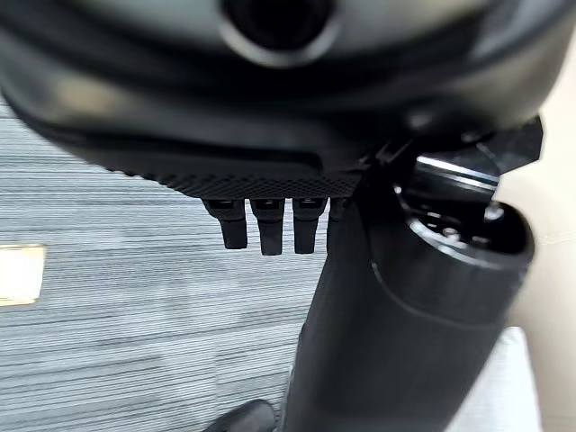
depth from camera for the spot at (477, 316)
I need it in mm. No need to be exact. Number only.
60
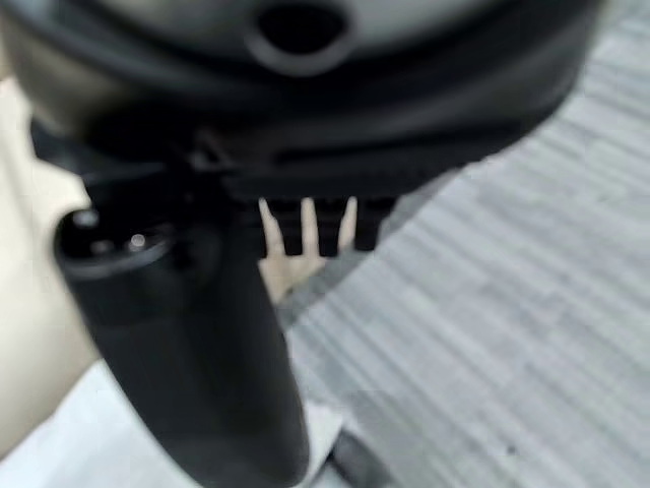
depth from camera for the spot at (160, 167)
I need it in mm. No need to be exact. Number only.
61
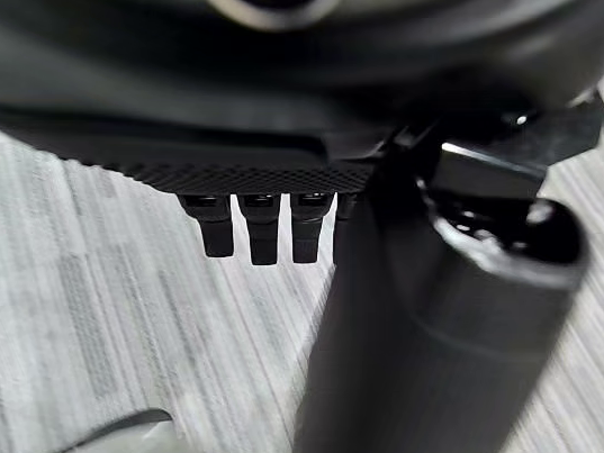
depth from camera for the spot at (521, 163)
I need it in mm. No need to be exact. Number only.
61
